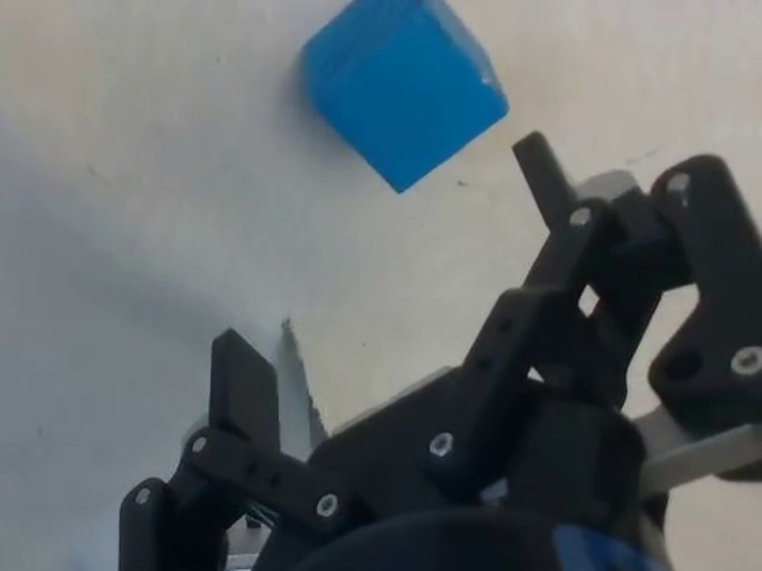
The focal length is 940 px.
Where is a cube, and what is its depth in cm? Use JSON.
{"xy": [405, 85], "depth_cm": 31.8}
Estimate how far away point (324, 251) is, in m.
0.42
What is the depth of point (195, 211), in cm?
40.5
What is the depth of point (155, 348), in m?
0.46
